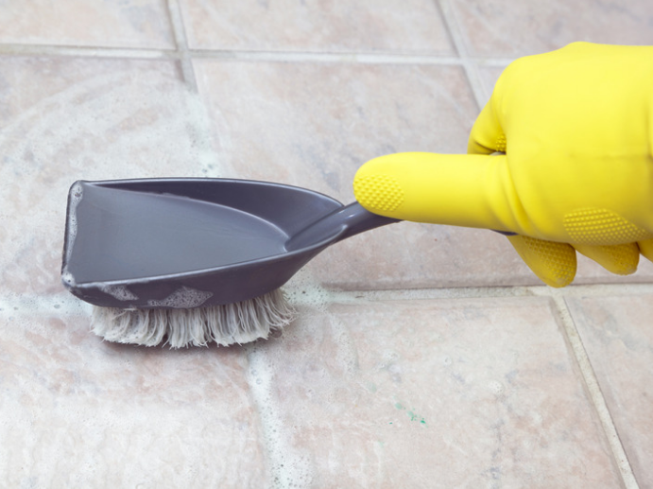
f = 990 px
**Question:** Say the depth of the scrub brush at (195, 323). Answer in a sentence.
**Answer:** Its depth is about 47.9 cm.

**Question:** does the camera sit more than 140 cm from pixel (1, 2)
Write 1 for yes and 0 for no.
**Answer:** 0

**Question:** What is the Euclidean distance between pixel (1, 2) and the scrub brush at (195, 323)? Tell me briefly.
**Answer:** Best guess: 26.6 cm.

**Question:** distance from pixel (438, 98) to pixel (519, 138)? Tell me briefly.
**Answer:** About 24.6 cm apart.

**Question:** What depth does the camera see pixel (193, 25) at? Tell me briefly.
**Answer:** 63.7 cm or so.

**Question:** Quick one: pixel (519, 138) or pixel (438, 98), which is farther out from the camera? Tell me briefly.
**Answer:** Probably pixel (438, 98).

